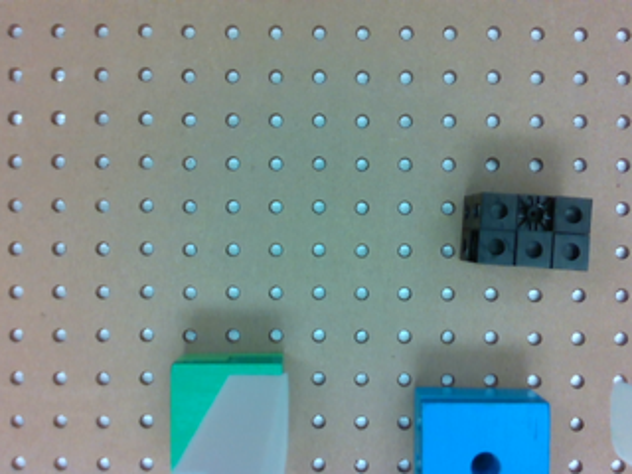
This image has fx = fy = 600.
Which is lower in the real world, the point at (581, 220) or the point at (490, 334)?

It's the point at (490, 334).

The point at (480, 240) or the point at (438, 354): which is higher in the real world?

It's the point at (480, 240).

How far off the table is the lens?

It's 36 cm up.

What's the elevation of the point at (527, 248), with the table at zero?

It's 4 cm up.

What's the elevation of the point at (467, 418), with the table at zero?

It's 3 cm up.

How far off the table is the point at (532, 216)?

Its height is 3 cm.

